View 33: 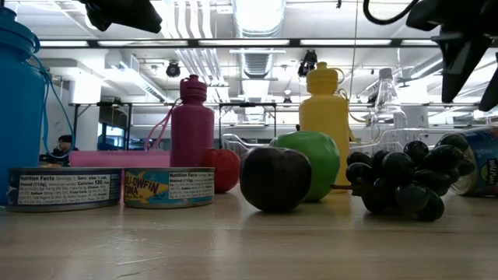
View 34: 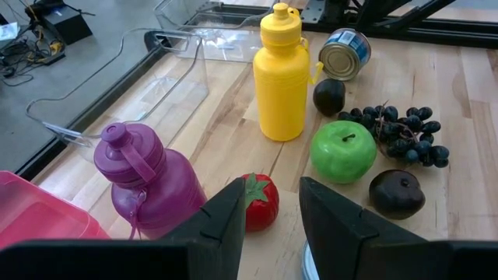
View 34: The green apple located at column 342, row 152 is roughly 0.081 m across.
